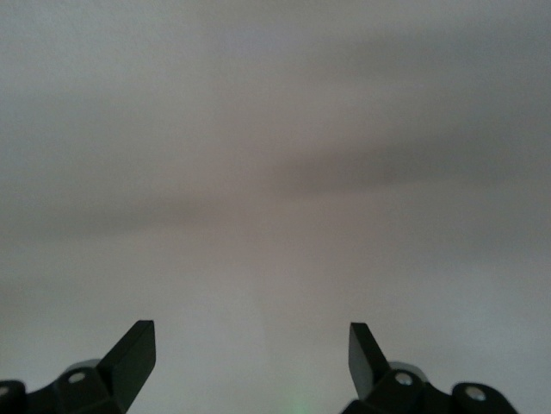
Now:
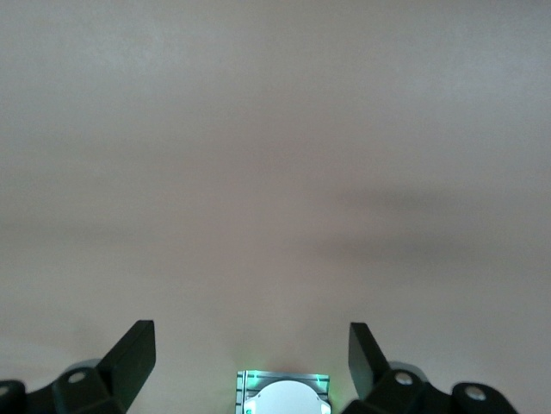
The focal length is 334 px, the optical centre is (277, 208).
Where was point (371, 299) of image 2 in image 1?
[431, 359]
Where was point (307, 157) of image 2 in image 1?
[317, 218]
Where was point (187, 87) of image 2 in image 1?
[107, 159]
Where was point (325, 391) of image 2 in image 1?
out of view
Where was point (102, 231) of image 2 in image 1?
[69, 345]
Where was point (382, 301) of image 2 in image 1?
[447, 358]
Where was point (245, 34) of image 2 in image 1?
[171, 54]
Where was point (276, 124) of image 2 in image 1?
[259, 183]
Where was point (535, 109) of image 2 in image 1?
out of view
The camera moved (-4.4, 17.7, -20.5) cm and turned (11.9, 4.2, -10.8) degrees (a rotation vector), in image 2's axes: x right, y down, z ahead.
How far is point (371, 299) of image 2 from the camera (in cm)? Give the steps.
Same point in image 1: (431, 359)
Lens distortion: small
With the camera's turn undone = (431, 359) rotated by (-11.9, -4.2, 10.8) degrees = (380, 474)
Shift in y = 474 - 299 = 175 px
Pixels from centre = 474 - 208 = 266 px
Depth = (focal length * move down - pixels from centre * move ahead) / shift = (334 * 17.7 - 266 * (-20.5)) / 175 = (5911.8 - (-5453)) / 175 = 11364.8 / 175 = 64.9 cm
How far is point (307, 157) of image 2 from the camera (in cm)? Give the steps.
Same point in image 1: (317, 218)
Lens distortion: small
With the camera's turn undone = (317, 218) rotated by (-11.9, -4.2, 10.8) degrees = (284, 294)
Shift in y = 294 - 157 = 137 px
Pixels from centre = 294 - 208 = 86 px
Depth = (focal length * move down - pixels from centre * move ahead) / shift = (334 * 17.7 - 86 * (-20.5)) / 137 = (5911.8 - (-1763)) / 137 = 7674.8 / 137 = 56.0 cm
